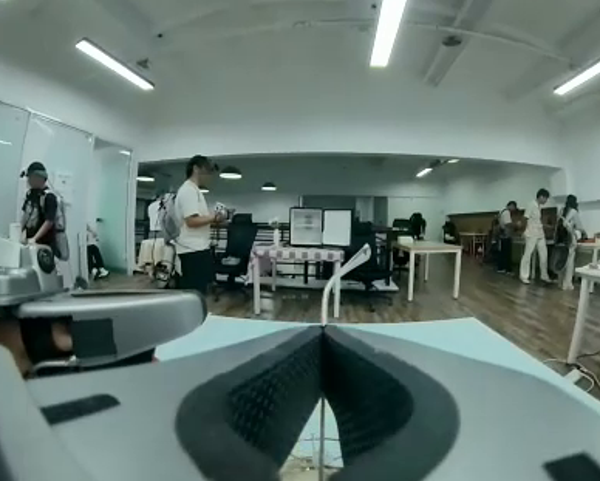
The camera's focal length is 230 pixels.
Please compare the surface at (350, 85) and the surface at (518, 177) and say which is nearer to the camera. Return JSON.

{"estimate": "surface at (350, 85)"}

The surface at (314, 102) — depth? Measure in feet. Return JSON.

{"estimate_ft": 10.5}

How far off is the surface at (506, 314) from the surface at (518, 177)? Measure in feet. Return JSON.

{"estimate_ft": 11.5}

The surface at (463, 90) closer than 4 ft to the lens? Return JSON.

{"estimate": false}

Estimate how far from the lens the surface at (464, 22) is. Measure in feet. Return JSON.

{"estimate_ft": 5.2}

